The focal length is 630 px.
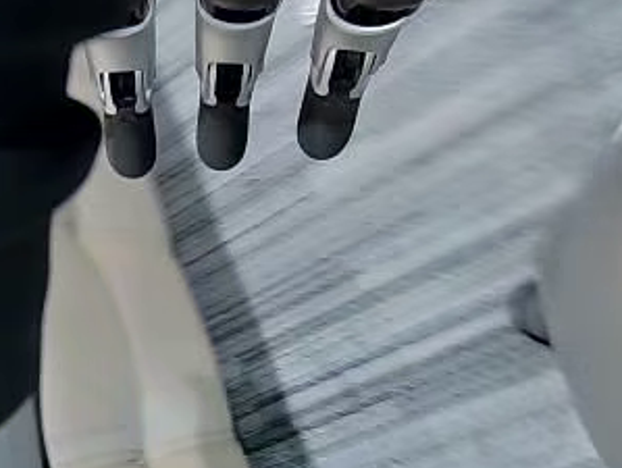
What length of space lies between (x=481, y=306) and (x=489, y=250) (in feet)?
0.173

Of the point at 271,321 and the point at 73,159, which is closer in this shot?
the point at 73,159

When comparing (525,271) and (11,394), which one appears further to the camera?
(525,271)

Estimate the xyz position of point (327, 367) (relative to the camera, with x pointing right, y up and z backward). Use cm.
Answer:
(1.4, -13.9, -67.9)

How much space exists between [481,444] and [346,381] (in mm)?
131

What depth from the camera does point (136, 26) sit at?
0.125m

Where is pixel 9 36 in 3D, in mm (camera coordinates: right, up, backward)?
(-25, 17, -49)

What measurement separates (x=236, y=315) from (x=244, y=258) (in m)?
0.065

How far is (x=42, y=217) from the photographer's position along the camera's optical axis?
0.058 metres

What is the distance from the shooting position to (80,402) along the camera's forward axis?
42.3cm

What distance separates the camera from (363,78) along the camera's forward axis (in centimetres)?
15.4

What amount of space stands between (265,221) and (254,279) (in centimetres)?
6.7

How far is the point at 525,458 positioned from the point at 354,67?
0.548m

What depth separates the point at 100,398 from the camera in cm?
44.2

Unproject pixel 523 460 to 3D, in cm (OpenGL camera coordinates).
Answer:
(17.9, -19.9, -61.3)

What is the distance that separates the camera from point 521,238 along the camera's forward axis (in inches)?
24.74

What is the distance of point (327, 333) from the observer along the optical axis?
2.241ft

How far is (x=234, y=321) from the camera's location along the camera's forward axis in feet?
2.368

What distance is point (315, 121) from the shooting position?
0.544 ft

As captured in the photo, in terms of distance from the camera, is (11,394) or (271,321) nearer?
(11,394)

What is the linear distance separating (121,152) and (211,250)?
0.604 m
